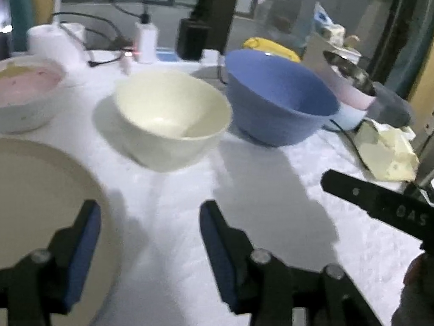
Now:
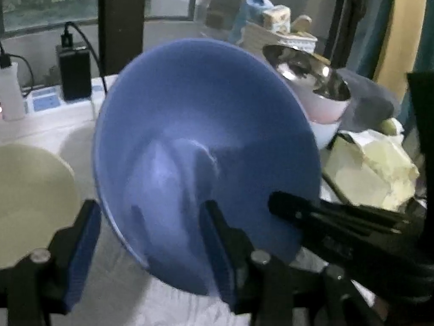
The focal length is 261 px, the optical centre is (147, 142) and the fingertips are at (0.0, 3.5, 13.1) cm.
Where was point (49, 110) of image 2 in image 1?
[172, 62]
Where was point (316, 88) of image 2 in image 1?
[353, 85]
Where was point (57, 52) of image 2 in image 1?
[182, 23]
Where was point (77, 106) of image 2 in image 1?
[192, 64]
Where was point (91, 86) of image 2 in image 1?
[201, 54]
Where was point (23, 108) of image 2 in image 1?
[153, 57]
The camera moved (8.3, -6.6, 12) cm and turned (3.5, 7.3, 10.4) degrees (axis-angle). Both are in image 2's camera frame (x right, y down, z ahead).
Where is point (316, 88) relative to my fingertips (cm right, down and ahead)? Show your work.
Same point in image 1: (353, 85)
Lens distortion: too large to triangulate
Estimated depth ~ 25.7 cm
Right of the camera ~ 20.0 cm
Down from the camera ~ -6.4 cm
From the fingertips = (right, down, depth) - fingertips = (20.0, -6.4, 25.7) - (0.0, 3.5, 13.1) = (20.0, -9.9, 12.6) cm
Between the fingers? no
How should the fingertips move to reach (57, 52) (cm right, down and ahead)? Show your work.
Same point in image 1: (182, 23)
Lens distortion: too large to triangulate
Estimated depth ~ 28.7 cm
Right of the camera ~ -10.8 cm
Down from the camera ~ -10.8 cm
From the fingertips = (right, down, depth) - fingertips = (-10.8, -10.8, 28.7) - (0.0, 3.5, 13.1) = (-10.8, -14.3, 15.6) cm
Between the fingers? no
